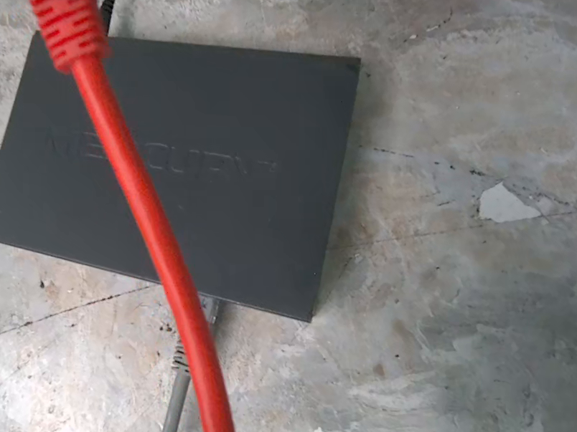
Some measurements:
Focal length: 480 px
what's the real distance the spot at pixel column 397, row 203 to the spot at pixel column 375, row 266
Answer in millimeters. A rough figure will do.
27 mm

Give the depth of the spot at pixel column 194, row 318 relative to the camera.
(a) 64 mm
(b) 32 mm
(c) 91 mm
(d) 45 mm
c

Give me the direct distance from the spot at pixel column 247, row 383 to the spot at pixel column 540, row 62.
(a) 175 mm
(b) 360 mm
a

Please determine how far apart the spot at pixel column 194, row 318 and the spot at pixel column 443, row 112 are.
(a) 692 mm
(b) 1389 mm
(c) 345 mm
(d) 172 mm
d

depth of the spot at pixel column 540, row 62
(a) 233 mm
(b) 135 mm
a

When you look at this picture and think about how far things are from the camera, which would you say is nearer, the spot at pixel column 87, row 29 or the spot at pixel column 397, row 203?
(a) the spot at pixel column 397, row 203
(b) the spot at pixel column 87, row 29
b

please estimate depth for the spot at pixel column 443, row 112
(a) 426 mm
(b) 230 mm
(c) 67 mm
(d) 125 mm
b

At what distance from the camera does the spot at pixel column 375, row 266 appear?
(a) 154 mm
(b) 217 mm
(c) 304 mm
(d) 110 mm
b

